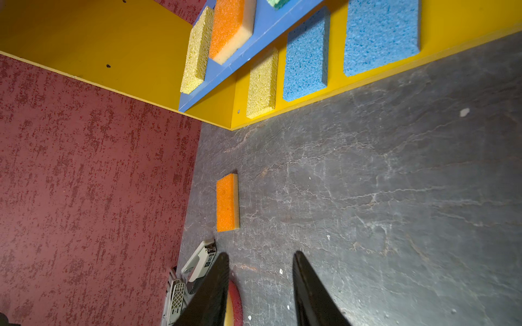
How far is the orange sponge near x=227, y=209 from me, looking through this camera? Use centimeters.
Somewhere near 41.2 cm.
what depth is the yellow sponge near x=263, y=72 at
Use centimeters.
Its depth is about 37.5 cm.
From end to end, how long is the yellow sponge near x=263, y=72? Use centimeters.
It's 11.5 cm long.
